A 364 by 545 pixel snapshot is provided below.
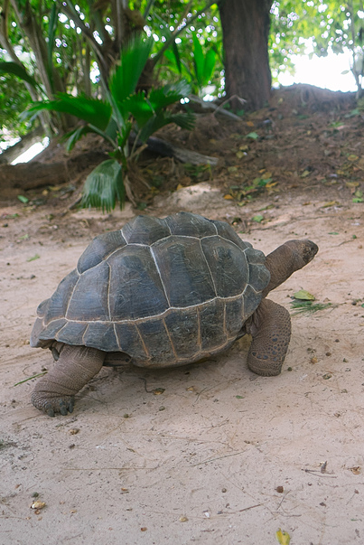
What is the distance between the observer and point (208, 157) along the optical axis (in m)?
7.89

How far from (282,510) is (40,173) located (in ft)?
25.0

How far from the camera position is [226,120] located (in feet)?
29.7

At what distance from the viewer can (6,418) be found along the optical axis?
2.80m

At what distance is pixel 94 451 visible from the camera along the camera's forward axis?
243cm

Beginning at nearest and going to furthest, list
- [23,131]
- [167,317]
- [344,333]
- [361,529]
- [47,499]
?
[361,529] < [47,499] < [167,317] < [344,333] < [23,131]

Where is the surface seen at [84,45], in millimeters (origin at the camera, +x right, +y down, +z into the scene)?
(-2137, -5017, 11404)

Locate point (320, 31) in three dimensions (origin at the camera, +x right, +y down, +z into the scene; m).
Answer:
(3.70, -6.47, 13.24)

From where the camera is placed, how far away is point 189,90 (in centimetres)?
654

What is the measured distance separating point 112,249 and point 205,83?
25.6ft

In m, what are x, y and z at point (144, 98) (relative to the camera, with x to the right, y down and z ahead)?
(-0.46, -2.19, 6.43)

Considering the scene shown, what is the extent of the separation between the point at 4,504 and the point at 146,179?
6127mm

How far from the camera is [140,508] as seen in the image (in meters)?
2.03

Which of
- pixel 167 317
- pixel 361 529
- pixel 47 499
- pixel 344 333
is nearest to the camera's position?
pixel 361 529

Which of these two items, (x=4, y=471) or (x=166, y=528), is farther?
(x=4, y=471)

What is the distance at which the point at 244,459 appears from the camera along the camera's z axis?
222 cm

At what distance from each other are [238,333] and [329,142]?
557cm

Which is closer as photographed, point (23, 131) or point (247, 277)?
point (247, 277)

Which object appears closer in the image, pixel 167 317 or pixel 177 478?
pixel 177 478

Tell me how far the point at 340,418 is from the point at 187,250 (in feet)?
3.83

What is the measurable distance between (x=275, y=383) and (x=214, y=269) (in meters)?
0.71

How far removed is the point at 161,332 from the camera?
8.84 feet

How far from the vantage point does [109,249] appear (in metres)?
2.91
